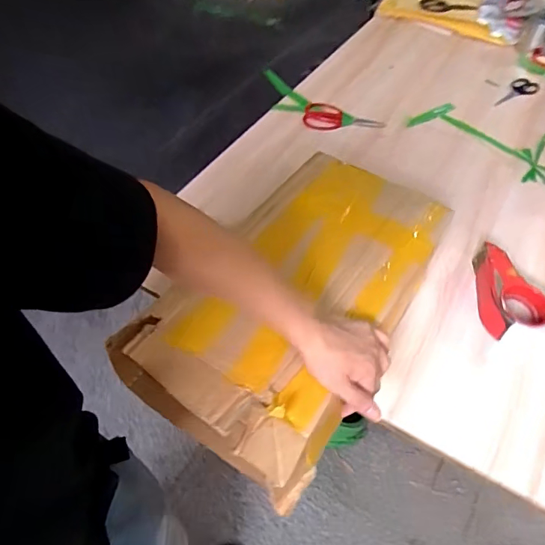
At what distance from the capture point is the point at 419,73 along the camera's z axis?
1.196 m

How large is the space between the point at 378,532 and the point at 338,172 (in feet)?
3.296

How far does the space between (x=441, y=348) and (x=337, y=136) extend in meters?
0.552

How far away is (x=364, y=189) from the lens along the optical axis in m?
0.729

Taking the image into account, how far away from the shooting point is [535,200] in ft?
3.020

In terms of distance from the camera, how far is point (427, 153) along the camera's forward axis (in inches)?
40.37

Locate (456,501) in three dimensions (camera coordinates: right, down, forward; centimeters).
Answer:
(50.8, 63.4, 127.6)

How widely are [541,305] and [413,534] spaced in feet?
2.738

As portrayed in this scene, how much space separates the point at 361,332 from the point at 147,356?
10.51 inches

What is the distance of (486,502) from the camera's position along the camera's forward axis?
1.268 metres

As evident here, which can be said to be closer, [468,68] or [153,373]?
[153,373]

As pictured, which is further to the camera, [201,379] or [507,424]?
[507,424]

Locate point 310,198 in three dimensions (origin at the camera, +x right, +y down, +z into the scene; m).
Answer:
(0.060, -0.119, 0.736)

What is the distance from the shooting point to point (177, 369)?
0.565 m

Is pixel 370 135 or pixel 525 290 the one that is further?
pixel 370 135

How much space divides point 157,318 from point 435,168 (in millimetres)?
707

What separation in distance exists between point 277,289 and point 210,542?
1.027 m

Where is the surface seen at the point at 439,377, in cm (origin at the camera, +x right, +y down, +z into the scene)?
(25.0, 15.8, 69.2)

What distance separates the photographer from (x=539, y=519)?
48.38 inches

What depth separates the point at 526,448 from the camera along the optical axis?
61.1 cm

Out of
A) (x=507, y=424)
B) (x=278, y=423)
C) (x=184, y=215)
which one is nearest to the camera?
(x=184, y=215)

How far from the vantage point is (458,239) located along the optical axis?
853mm

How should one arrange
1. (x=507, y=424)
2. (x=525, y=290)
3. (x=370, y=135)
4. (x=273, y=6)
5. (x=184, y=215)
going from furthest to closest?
(x=273, y=6), (x=370, y=135), (x=525, y=290), (x=507, y=424), (x=184, y=215)
